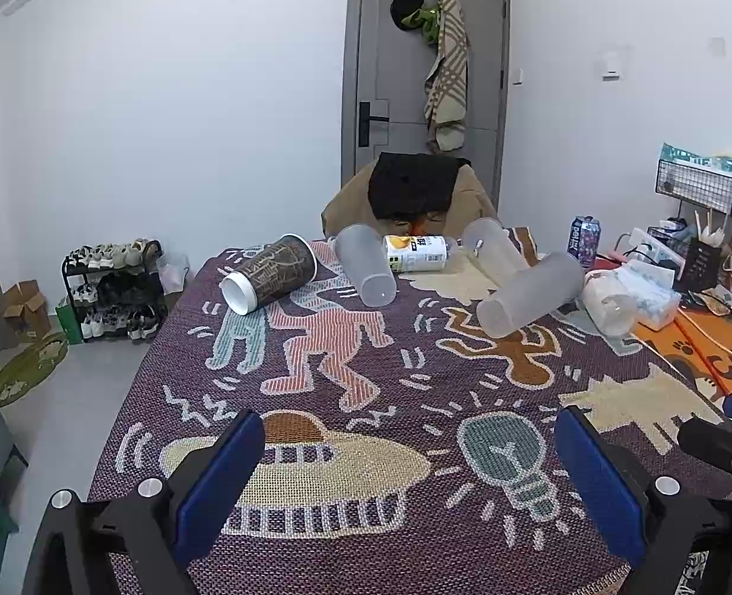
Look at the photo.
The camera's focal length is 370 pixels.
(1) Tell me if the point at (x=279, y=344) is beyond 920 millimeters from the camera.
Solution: no
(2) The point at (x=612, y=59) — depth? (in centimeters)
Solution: It's about 90.3 centimeters away.
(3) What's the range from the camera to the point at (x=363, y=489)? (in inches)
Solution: Estimated at 10.1 inches.
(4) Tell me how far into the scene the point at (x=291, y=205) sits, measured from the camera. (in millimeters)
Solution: The camera is 1863 millimeters from the point at (x=291, y=205).
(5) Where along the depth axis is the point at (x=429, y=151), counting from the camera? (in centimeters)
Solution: Looks like 181.6 centimeters.
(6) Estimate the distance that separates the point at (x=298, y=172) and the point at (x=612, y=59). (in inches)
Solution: The distance is about 60.8 inches.
